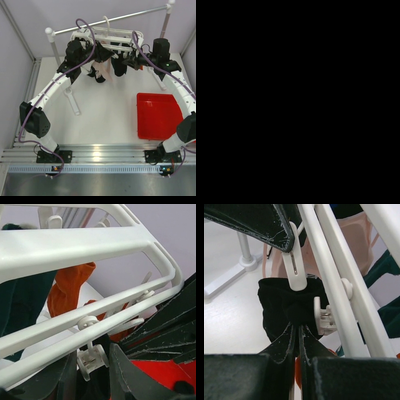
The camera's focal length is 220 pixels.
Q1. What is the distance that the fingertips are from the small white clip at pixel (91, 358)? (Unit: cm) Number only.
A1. 0.6

